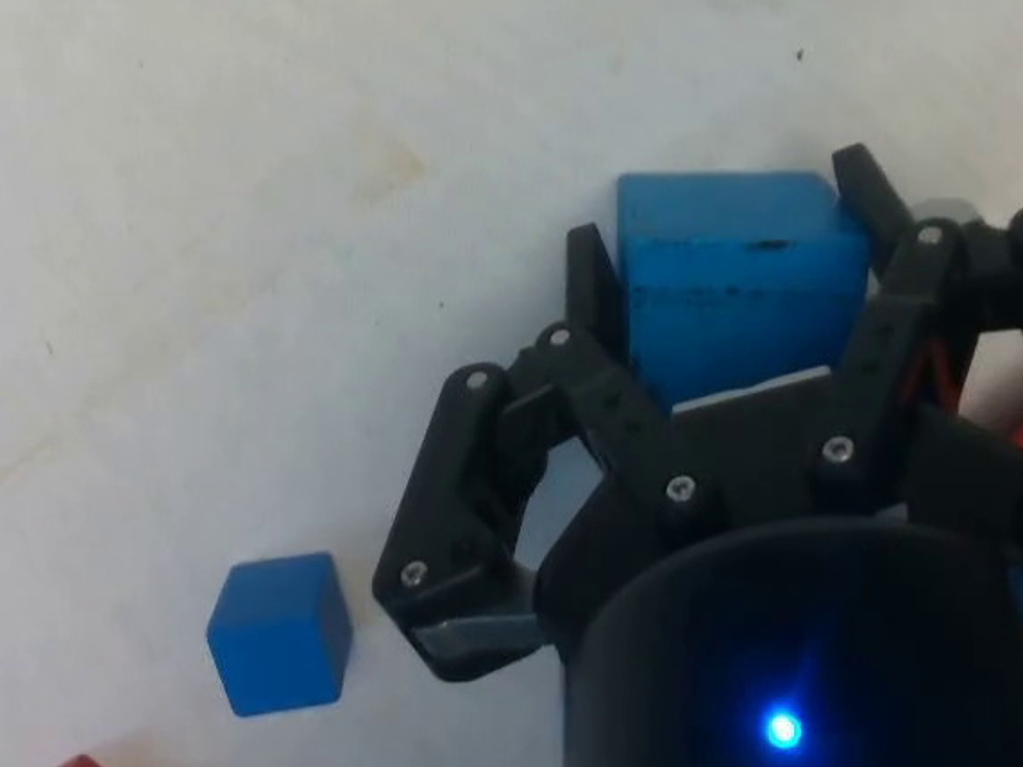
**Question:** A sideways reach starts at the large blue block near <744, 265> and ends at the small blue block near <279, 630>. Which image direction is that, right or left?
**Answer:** Left

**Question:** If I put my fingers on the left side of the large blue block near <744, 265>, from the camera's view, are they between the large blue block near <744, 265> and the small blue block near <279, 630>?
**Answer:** Yes

